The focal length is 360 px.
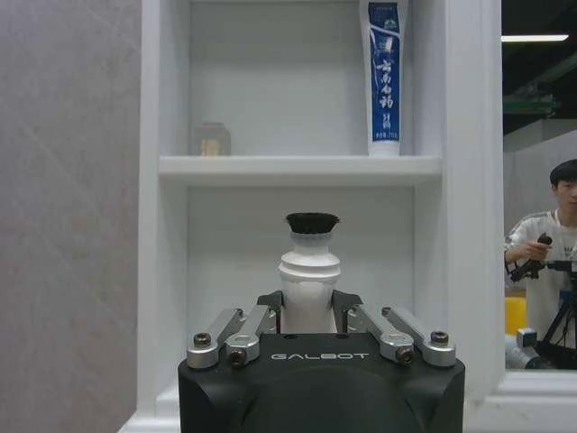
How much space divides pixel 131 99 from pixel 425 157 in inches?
13.01

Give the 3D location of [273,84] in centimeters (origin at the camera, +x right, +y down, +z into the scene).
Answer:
(-1.9, -15.4, 39.7)

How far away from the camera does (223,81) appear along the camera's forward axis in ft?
1.313

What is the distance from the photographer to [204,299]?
40.0cm

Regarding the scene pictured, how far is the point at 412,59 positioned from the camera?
1.250 feet

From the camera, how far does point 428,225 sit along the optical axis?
352mm

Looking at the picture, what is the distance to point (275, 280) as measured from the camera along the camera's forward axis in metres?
0.403

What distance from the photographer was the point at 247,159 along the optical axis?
32.5 cm

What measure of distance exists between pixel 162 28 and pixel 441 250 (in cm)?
33.1

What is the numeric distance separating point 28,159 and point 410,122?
44.2 cm

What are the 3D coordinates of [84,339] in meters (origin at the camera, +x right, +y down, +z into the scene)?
(-0.237, 0.136, 0.402)

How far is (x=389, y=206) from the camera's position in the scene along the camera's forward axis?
40.4 centimetres

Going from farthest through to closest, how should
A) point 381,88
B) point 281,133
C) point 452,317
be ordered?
point 281,133 > point 381,88 > point 452,317

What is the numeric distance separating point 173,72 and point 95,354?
0.324m

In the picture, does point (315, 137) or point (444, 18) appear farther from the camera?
point (315, 137)

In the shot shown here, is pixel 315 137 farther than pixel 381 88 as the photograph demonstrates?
Yes

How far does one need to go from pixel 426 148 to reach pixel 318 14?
0.193 metres

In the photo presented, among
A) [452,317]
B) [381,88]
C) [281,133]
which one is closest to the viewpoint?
[452,317]

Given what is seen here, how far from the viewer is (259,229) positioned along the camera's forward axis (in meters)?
0.405

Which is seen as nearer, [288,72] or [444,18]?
[444,18]

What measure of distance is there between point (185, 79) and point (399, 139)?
0.241 metres

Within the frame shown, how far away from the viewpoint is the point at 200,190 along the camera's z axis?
404 millimetres

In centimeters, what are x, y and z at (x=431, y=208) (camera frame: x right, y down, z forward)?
(13.6, -1.2, 34.1)
